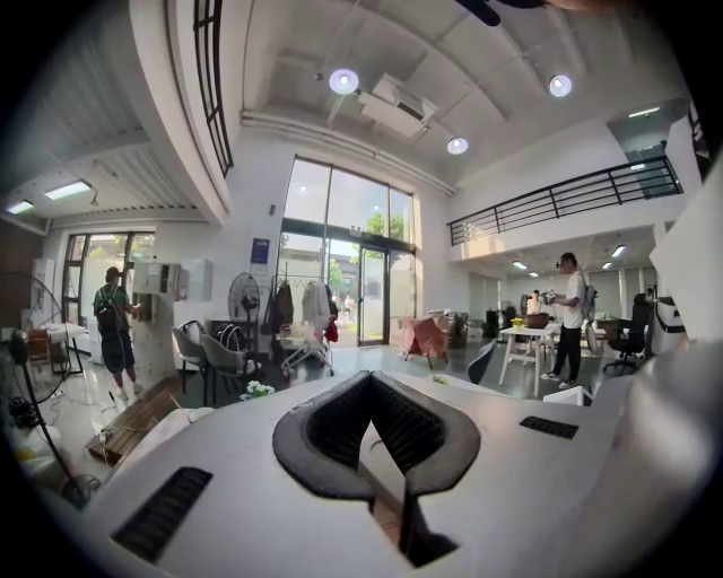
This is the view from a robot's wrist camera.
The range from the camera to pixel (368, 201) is 13.5 ft.
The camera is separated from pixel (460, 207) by 15.1 ft.
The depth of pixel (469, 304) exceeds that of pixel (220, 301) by 9.5 ft.
